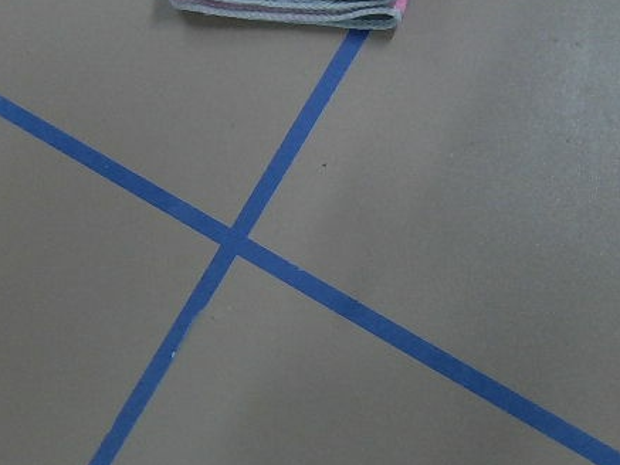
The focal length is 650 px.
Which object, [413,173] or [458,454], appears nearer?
[458,454]

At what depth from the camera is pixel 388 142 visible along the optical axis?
1.077ft

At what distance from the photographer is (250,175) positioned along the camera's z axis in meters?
0.337

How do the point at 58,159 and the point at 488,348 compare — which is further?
the point at 58,159

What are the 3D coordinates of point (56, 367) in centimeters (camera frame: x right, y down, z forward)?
(-13.0, 7.0, 33.8)

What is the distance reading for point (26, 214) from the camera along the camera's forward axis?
1.166ft

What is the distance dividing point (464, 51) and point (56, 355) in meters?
0.259

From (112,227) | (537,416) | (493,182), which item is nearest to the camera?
(537,416)

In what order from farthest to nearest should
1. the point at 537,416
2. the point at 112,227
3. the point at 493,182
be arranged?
the point at 112,227 → the point at 493,182 → the point at 537,416

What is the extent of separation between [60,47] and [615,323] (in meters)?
0.322

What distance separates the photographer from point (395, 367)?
1.013ft

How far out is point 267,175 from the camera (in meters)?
0.336

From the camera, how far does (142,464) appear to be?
1.054ft

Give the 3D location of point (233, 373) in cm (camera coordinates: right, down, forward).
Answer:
(-3.8, 7.0, 32.1)

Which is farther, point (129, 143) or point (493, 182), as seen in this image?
point (129, 143)

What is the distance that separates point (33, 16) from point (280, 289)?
21.2 cm

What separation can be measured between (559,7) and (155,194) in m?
0.225

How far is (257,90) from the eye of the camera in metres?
0.345

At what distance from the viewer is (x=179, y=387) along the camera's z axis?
325mm

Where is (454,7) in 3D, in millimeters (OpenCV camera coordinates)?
(74, -114, 335)

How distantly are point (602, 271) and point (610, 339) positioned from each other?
0.103 ft

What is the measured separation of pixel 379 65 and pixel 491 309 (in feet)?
0.443

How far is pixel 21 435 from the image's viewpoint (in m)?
0.335
